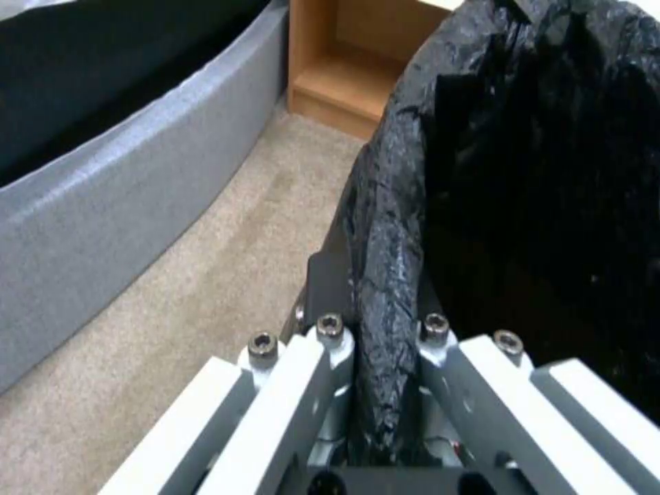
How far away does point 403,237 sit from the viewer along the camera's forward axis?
109 millimetres

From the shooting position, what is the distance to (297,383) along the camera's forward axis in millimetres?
78

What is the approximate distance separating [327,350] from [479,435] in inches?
1.62

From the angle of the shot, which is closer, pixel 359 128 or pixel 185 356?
pixel 185 356

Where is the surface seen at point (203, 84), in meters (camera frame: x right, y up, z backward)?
(-0.222, 0.215, -0.591)

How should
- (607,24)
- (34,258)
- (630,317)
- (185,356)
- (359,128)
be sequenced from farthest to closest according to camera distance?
1. (359,128)
2. (185,356)
3. (34,258)
4. (630,317)
5. (607,24)

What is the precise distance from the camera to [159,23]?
1.679 ft

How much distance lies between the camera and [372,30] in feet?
3.347

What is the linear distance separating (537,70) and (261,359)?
16.4cm

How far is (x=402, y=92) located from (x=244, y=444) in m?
0.111

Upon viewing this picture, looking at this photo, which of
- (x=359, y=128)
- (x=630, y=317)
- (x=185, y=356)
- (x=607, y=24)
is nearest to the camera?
(x=607, y=24)

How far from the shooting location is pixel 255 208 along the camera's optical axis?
2.279 feet

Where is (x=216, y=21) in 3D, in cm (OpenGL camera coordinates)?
(-21.2, 31.7, -62.7)

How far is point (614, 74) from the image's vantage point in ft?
0.498

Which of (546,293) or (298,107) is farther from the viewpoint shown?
(298,107)

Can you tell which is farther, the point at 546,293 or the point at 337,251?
the point at 546,293

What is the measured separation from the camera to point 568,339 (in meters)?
0.209

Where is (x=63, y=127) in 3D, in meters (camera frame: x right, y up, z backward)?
(-0.343, 0.115, -0.428)

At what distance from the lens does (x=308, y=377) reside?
0.080 m

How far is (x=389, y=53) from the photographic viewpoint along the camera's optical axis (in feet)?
3.401

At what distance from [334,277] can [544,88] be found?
13.5 cm

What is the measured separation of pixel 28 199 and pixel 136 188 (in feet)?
0.425

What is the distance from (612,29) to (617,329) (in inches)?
4.84
